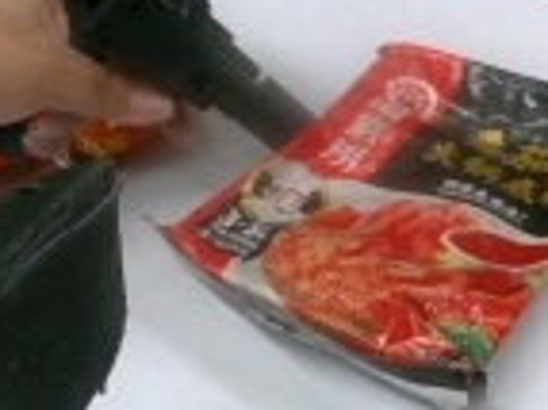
> I'd like the distance from the camera to the packet located at x=431, y=220. In centimetres, please.
34.9
> How far back from the lens is the surface at x=415, y=113, in centimetres?
41.0
> How far is the packet located at x=431, y=220 away from the surface at x=293, y=13, in centimetres?
25.7
> What is the distance between the surface at x=415, y=113 and the surface at x=90, y=266, measured point to point, in centimetres?
33.9
